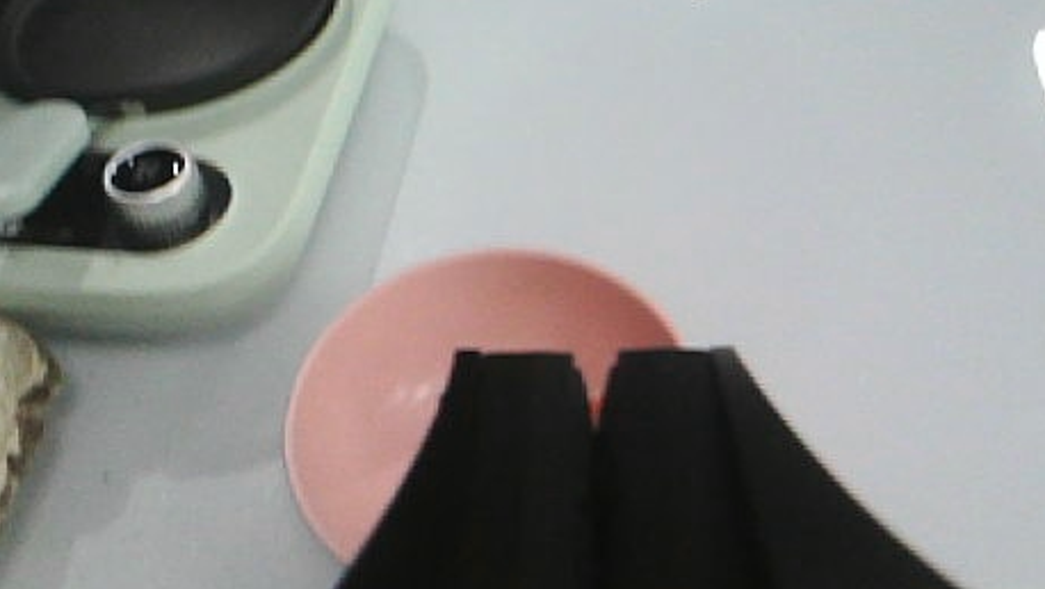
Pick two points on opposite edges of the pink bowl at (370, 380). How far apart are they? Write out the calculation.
Real size ≈ 12.6 cm
Edge pixels: (287, 469), (605, 275)
Size in the image = √((605 − 287)² + (469 − 275)²) = 373 px
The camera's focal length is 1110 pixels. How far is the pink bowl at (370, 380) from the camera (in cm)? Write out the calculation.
Depth = focal length × real size ÷ size in the image = 1110 × 12.6 ÷ 373 = 37.5 cm
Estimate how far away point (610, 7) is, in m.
0.61
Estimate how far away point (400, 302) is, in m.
0.41
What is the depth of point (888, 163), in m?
0.53
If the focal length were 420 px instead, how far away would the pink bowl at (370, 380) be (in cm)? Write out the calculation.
Depth = focal length × real size ÷ size in the image = 420 × 12.6 ÷ 373 = 14.2 cm
